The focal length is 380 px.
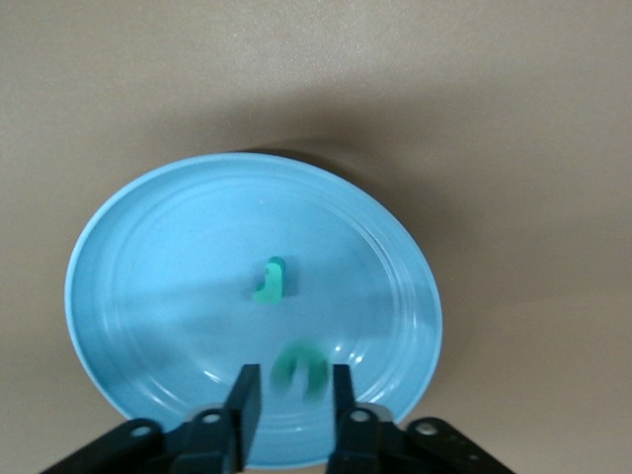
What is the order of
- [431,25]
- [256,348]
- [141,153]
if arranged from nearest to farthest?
1. [431,25]
2. [141,153]
3. [256,348]

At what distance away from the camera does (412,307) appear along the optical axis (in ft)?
0.666

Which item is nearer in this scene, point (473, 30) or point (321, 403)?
point (473, 30)

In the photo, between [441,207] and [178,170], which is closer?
[178,170]

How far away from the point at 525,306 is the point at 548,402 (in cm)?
7.7

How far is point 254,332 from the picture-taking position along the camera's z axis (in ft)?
0.732

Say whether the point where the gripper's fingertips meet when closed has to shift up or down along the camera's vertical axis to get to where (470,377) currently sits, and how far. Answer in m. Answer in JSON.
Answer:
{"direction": "down", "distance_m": 0.023}

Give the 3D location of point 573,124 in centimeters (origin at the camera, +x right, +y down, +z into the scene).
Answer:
(12.0, -5.5, 18.0)

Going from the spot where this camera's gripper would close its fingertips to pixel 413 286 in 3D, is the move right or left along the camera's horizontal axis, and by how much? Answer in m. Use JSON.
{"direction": "right", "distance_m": 0.059}

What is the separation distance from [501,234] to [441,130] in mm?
65

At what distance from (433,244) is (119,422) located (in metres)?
0.238

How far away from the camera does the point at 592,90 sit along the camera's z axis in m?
0.174

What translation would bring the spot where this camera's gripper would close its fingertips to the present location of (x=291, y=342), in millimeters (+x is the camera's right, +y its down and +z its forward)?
(-6, -3, 61)

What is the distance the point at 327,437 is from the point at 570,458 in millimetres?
172

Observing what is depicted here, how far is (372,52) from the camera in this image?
0.170 metres

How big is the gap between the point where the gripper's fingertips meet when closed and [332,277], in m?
0.063

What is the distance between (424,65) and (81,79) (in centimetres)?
15.8

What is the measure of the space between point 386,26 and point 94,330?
8.44 inches

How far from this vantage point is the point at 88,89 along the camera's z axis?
0.178 metres

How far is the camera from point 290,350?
0.743 ft

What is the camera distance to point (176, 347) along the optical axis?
0.227 metres

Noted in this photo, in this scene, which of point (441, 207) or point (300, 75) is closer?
point (300, 75)

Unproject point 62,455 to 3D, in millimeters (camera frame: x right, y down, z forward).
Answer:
(-184, 154, 272)

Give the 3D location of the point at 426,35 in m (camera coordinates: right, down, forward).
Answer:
(0.047, -0.091, 0.167)

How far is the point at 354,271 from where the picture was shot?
20.6 cm

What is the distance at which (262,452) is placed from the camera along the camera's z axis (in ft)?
0.788

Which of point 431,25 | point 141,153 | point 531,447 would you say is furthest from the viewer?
point 531,447
